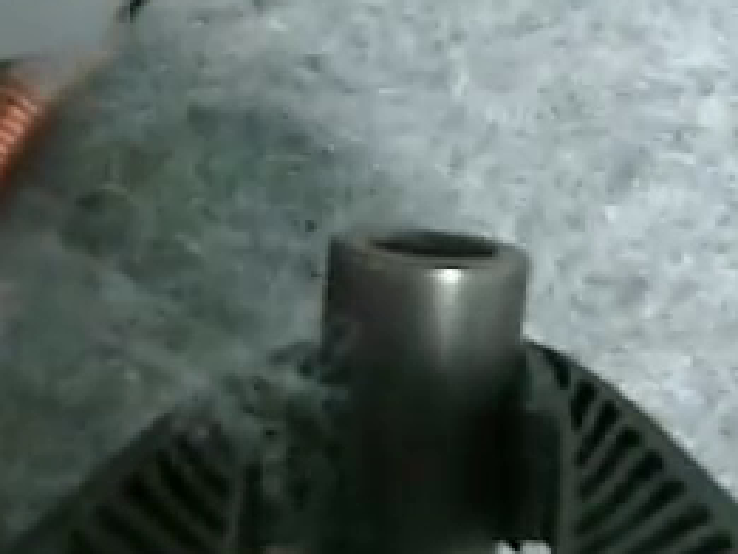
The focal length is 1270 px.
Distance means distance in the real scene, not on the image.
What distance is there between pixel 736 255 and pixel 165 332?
0.073 metres

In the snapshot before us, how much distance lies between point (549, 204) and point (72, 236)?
0.194 feet

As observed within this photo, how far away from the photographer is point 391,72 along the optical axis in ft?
0.541

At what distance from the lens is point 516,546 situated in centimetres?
12.1

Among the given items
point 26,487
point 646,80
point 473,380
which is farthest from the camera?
point 646,80

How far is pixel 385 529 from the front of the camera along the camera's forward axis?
4.49 inches

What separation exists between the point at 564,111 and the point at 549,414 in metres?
0.065

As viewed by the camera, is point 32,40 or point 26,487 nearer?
point 32,40

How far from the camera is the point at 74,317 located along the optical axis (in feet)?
0.502

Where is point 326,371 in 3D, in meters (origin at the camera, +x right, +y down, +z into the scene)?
(-0.004, 0.008, 0.115)

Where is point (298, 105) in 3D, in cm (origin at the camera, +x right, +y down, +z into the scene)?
(-0.9, -2.2, 16.2)

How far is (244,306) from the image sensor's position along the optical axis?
156 millimetres

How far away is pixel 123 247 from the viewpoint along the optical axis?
15.6cm

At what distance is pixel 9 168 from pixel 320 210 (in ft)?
0.120

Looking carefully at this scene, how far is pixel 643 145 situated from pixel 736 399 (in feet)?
0.115

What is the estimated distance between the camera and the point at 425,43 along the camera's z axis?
0.166 metres

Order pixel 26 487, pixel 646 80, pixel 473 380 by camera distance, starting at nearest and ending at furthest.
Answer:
pixel 473 380 < pixel 26 487 < pixel 646 80

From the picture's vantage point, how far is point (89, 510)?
100mm

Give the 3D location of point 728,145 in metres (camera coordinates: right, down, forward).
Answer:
(0.048, -0.018, 0.168)

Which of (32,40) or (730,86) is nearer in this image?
(32,40)

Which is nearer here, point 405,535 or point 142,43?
point 405,535

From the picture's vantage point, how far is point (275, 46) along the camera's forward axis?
16.4cm
